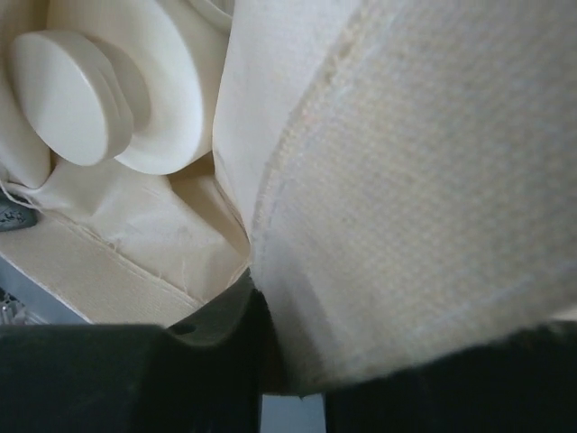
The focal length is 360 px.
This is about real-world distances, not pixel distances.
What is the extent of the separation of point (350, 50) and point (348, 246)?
0.03 meters

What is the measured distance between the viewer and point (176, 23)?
0.10m

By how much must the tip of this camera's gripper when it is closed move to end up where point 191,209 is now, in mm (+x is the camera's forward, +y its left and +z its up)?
(1, 43, 21)

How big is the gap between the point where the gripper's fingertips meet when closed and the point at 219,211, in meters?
0.04

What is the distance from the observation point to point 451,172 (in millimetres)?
53

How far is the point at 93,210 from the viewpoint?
16.0 centimetres

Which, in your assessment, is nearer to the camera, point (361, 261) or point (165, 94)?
point (361, 261)

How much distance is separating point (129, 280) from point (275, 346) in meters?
0.09

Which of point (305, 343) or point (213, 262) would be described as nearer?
point (305, 343)

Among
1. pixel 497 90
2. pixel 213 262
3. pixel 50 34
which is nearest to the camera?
pixel 497 90

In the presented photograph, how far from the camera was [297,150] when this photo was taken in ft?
0.24

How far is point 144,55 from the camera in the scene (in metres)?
0.11

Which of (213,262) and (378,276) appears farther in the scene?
(213,262)

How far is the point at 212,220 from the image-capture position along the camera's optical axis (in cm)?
15.1

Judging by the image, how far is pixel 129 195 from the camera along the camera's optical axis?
0.16 meters

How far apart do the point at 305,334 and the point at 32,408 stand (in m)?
0.06

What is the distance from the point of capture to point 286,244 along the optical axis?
8.1 cm

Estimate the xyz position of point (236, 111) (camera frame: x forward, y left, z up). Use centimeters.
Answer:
(9.9, 1.6, 3.1)

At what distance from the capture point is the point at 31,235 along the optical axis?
160mm

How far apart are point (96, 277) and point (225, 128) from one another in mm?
96

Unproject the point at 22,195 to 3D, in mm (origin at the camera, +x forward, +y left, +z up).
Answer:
(150, 117, 11)

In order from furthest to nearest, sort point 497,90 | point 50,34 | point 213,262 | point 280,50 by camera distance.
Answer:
point 213,262, point 50,34, point 280,50, point 497,90

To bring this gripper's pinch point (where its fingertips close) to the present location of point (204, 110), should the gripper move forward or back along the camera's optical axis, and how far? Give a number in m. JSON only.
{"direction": "back", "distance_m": 0.033}

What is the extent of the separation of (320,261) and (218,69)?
78mm

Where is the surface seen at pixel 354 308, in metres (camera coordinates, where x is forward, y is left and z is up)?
(0.068, -0.012, -0.017)

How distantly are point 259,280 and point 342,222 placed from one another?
0.129 feet

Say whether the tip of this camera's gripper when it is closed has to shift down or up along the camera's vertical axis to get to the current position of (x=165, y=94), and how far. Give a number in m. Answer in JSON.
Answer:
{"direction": "up", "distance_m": 0.057}
